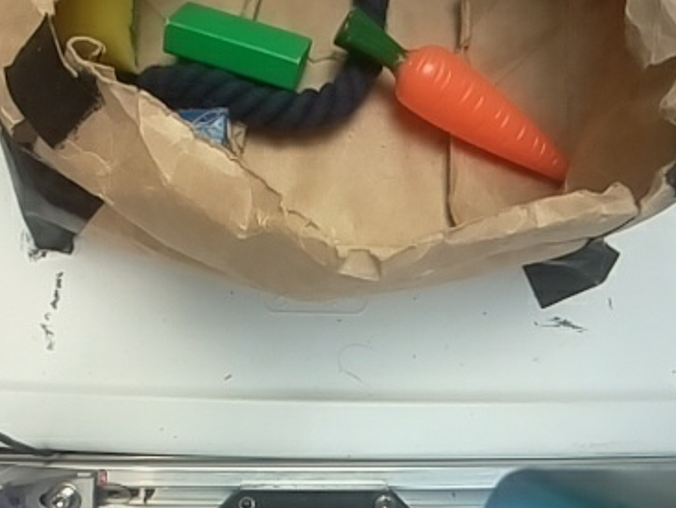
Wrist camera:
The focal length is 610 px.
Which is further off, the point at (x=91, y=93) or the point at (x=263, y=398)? the point at (x=263, y=398)
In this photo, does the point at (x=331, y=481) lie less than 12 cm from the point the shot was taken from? no
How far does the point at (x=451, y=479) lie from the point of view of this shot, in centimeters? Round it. 28 cm
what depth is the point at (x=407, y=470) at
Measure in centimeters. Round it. 28 cm
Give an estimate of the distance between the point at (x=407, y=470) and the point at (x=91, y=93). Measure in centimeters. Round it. 21 cm
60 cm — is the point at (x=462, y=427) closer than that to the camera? yes
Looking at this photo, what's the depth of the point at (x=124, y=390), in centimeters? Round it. 26 cm
